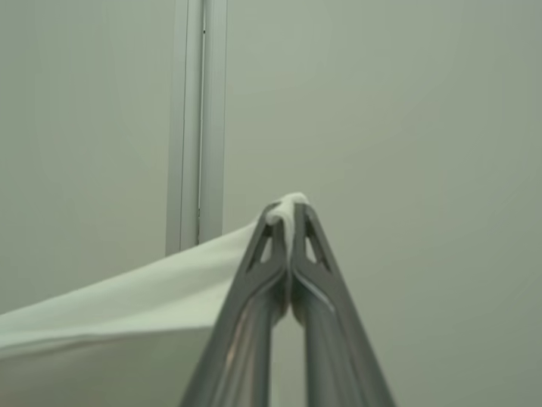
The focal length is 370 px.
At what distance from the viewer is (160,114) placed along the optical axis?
0.521 metres

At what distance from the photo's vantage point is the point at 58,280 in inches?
20.25

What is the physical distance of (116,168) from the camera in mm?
522

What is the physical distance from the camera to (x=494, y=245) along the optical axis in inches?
16.54

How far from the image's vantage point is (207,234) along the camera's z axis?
0.495 metres

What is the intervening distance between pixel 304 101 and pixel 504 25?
0.270 metres

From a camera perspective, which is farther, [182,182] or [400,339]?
[182,182]

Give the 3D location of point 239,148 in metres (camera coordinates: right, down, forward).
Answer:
(-0.042, -0.074, 0.497)

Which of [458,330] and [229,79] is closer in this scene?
[458,330]

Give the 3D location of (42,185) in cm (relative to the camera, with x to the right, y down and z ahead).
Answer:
(-32.0, -2.6, 53.6)

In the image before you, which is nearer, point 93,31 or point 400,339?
point 400,339

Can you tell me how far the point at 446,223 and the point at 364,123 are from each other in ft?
0.521

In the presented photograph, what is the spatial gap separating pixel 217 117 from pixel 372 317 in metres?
0.325

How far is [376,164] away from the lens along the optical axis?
1.502 feet

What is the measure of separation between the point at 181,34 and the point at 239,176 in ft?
0.729

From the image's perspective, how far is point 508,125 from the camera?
16.89 inches

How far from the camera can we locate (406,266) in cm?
43.8
